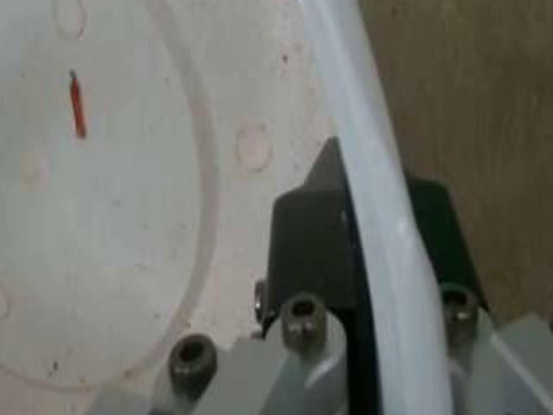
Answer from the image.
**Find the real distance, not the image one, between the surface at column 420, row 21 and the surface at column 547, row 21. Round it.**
14 cm

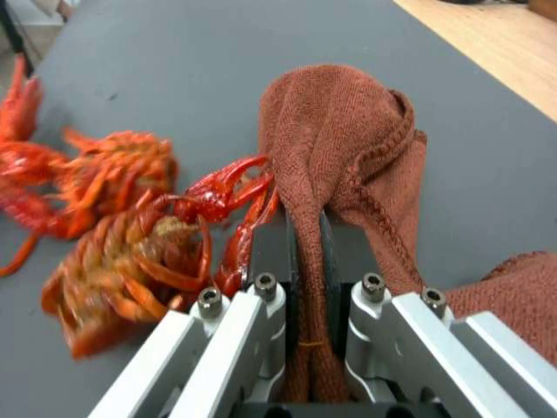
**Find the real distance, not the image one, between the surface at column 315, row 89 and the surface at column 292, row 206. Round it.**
6 cm

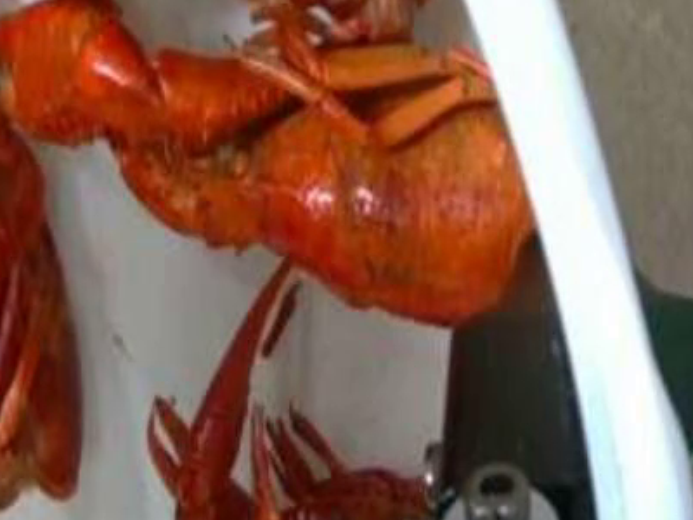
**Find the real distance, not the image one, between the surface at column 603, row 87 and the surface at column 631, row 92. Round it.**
2 cm

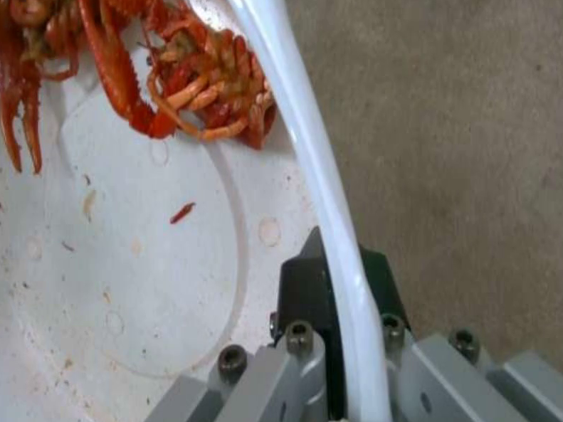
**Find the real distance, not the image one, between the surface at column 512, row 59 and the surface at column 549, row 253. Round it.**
26 cm

